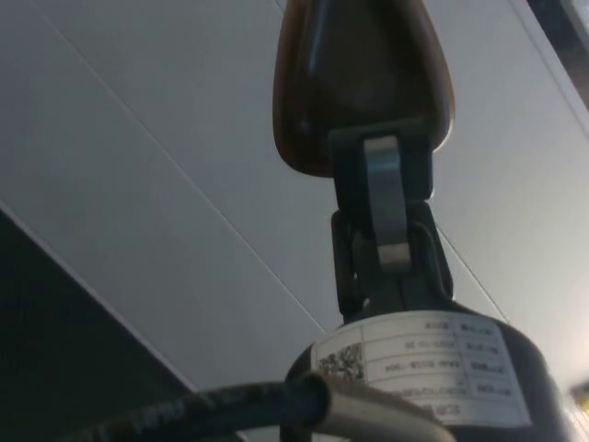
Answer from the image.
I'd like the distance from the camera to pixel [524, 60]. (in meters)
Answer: Around 0.903 m
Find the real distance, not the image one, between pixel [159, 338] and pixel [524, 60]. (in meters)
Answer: Around 0.909 m
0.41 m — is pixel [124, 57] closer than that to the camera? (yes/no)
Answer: No
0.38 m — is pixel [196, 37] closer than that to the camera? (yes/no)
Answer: No
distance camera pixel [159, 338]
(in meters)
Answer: Around 1.249 m
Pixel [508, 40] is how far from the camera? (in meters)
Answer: Around 0.879 m
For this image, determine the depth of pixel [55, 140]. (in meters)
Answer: Around 0.906 m
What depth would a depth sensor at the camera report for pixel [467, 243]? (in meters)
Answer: Around 1.085 m
